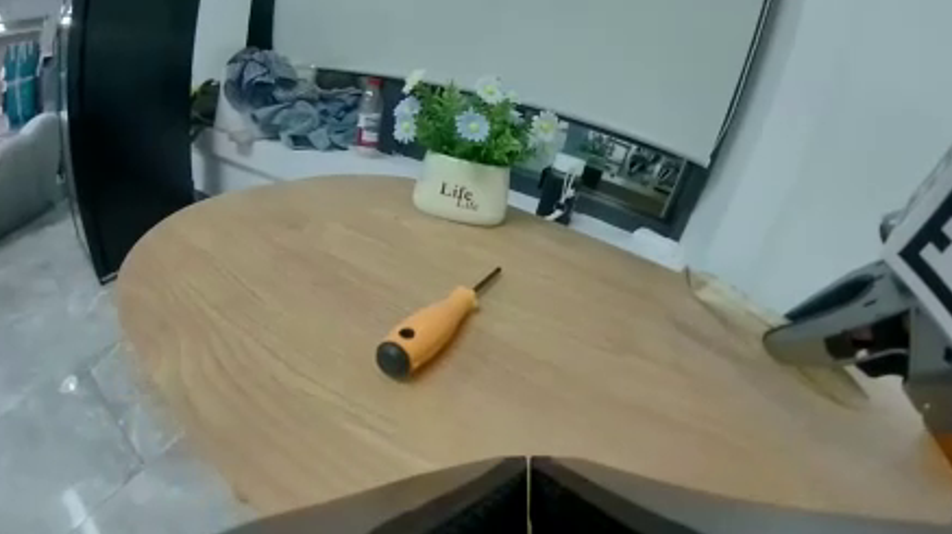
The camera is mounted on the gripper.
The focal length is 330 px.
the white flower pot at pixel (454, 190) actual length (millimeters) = 113
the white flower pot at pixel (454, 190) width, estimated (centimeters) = 6.9
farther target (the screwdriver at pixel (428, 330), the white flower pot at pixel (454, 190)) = white flower pot
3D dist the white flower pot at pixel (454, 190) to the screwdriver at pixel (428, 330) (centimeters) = 25.1
